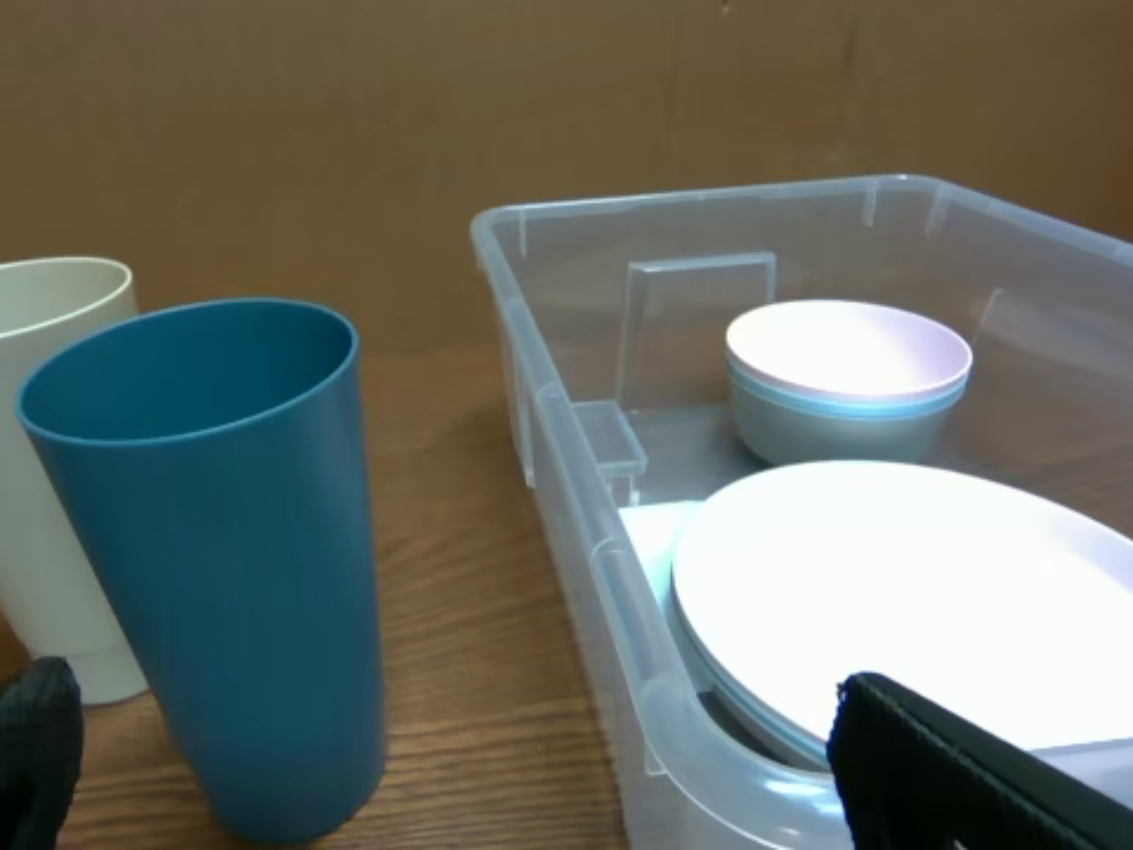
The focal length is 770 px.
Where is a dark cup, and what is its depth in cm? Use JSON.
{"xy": [263, 610], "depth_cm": 20.0}
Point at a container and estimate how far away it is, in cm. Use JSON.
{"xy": [626, 275], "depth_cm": 45.7}
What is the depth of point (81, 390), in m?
0.222
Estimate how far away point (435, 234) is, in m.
0.585
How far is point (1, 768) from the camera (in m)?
0.079
